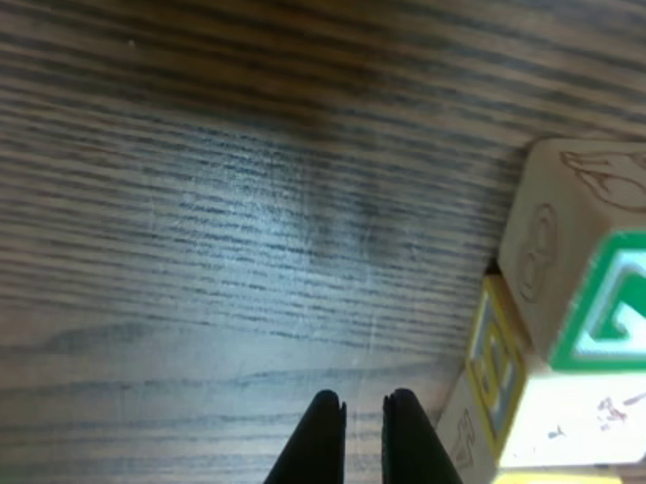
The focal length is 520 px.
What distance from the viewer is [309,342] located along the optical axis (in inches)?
4.88

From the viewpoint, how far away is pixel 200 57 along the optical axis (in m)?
0.085

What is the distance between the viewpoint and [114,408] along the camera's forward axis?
13.8 centimetres

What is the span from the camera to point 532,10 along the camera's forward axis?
8.0 cm

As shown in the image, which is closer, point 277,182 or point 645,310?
point 645,310

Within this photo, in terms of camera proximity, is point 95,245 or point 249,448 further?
point 249,448

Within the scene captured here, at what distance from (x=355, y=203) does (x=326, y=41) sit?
0.031m

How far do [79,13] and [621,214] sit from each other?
8.7cm

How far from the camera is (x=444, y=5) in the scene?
0.080 metres

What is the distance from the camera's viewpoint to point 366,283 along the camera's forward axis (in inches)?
4.46

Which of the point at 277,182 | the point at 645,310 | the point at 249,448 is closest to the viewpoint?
the point at 645,310

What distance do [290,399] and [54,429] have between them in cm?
6.4

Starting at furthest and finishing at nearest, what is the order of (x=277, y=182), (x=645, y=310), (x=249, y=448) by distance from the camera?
(x=249, y=448), (x=277, y=182), (x=645, y=310)

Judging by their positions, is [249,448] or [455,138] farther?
[249,448]

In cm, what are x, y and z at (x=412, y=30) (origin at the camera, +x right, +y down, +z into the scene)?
(1.5, -3.4, 8.2)

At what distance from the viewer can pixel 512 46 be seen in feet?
0.273

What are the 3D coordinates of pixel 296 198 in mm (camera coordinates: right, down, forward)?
(-5, -8, 100)

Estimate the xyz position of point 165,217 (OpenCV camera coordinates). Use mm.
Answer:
(-31, -5, 103)

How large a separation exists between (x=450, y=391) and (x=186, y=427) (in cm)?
7.2

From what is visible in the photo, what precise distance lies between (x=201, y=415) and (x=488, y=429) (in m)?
0.075

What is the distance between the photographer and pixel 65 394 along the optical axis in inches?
5.29

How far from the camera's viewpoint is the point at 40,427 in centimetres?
14.2

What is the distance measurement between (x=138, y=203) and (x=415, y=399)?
0.063 m
